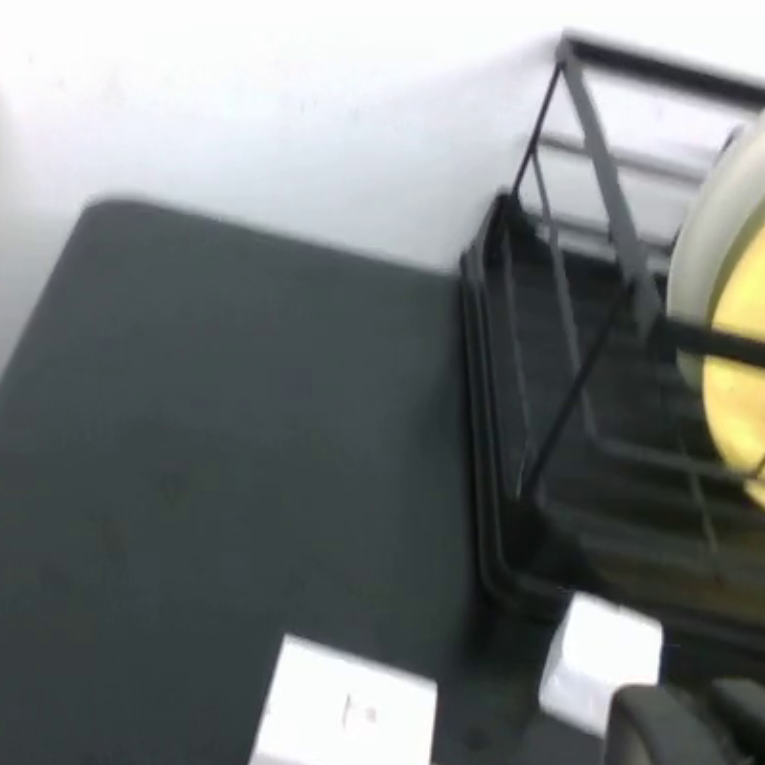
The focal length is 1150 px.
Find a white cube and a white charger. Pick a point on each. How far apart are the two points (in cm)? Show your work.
White cube: pixel (601, 662), depth ~ 41.5 cm
White charger: pixel (346, 741), depth ~ 35.5 cm
Offset in the image plane ~ 9.7 cm
Depth offset = 41.5 - 35.5 = 6.0 cm
Straight-line distance = sqrt(offset in the image plane**2 + depth offset**2) = sqrt(9.7**2 + 6.0**2) = 11.4 cm
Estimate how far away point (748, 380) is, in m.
0.49
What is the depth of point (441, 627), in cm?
44.9
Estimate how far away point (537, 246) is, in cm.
70.1
